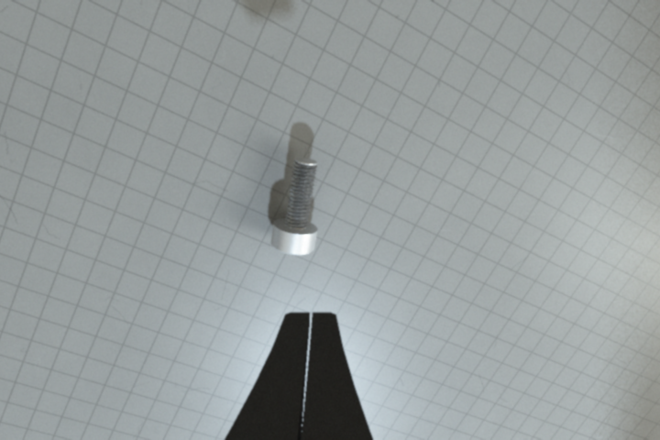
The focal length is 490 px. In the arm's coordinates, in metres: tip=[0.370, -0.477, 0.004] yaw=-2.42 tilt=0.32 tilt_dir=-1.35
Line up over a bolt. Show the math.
Bolt: at (296, 224)
Where the gripper would land: (298, 235)
Gap right in the picture ≈ 0.000 m
Gap up in the picture ≈ 0.004 m
Picture right, in the arm's axes = (cos(yaw), sin(yaw)) = (cos(-2.42), sin(-2.42)) = (-0.751, -0.661)
Picture up, in the arm's axes = (-sin(yaw), cos(yaw)) = (0.661, -0.751)
Move = gap right × picture right + gap up × picture up = 0.000 × (-0.751, -0.661) + 0.004 × (0.661, -0.751) = (0.003, -0.003) m
Goal = tip + move = (0.370, -0.477) + (0.003, -0.003) = (0.373, -0.480) m
Distance to move = √(0.003² + (-0.003)²) = 0.004 m
Lined up before the move (within 0.02 m)? 0.004 < 0.02, so yes
